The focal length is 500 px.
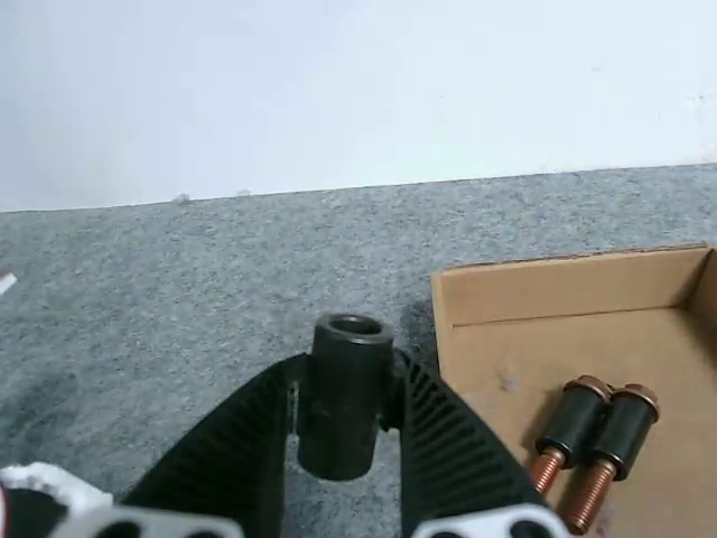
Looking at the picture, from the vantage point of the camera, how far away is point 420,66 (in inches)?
15.61

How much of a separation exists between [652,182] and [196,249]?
37.0 cm

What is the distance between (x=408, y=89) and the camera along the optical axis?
40.7cm

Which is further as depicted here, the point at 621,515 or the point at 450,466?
the point at 621,515

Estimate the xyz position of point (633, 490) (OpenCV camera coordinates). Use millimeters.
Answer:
(107, 90, 207)

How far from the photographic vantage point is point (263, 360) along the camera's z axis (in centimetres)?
29.4

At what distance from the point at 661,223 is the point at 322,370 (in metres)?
0.328

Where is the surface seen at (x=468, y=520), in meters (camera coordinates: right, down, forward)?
(0.014, 0.035, 0.072)

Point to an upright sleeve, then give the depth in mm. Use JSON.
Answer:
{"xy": [342, 408], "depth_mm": 118}

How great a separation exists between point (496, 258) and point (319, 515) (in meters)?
0.206

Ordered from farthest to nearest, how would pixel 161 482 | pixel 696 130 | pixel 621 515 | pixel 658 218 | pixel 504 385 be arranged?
1. pixel 696 130
2. pixel 658 218
3. pixel 504 385
4. pixel 621 515
5. pixel 161 482

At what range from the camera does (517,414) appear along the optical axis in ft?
0.793

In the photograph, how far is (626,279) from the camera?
0.908ft

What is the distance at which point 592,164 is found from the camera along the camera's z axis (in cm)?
43.2

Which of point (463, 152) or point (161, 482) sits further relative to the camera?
point (463, 152)

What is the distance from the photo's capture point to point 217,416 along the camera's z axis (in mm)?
97

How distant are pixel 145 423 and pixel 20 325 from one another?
0.517 feet

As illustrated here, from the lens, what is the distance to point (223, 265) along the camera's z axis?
0.384 m
